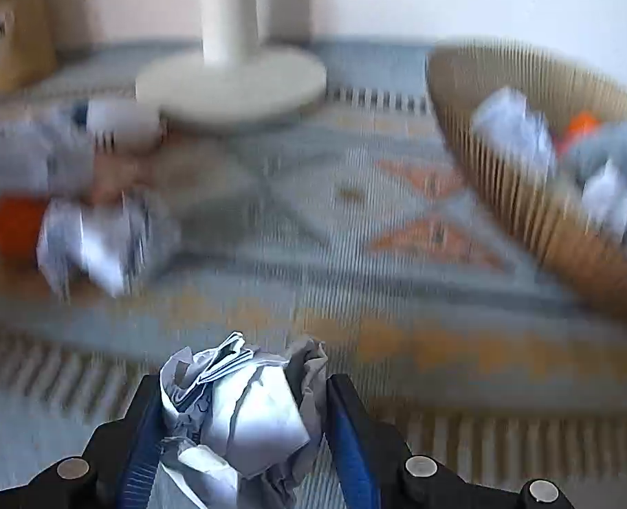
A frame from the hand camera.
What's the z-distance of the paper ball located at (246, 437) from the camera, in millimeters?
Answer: 89 mm.
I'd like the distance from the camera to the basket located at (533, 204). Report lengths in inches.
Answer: 5.7 in.
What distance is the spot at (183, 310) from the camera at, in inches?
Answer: 6.9 in.
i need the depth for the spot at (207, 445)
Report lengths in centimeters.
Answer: 8.7 cm.
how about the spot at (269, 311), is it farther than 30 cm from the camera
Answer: No.
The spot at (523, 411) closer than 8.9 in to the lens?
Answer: Yes.
